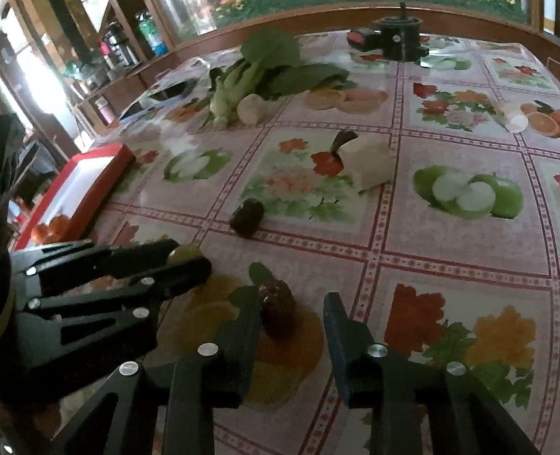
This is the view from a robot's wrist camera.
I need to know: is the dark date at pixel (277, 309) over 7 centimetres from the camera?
Yes
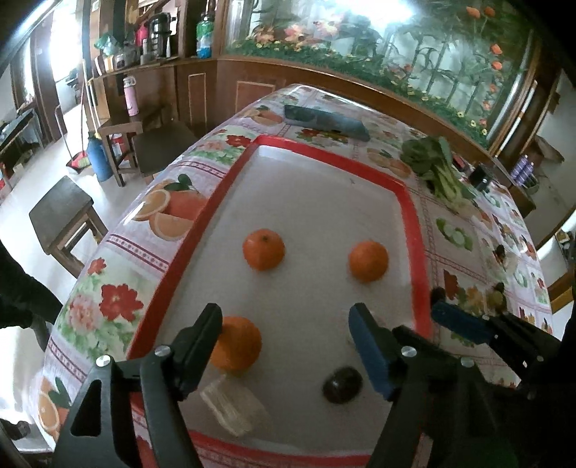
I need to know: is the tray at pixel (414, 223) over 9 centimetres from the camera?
Yes
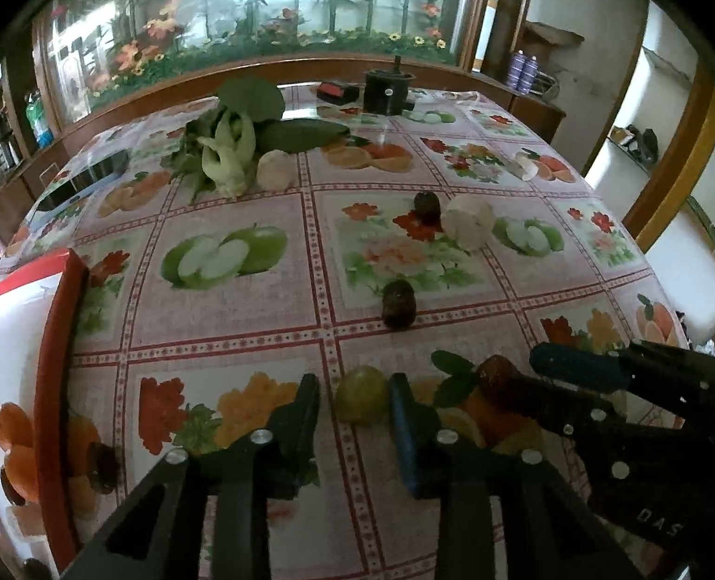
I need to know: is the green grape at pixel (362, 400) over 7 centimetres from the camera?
Yes
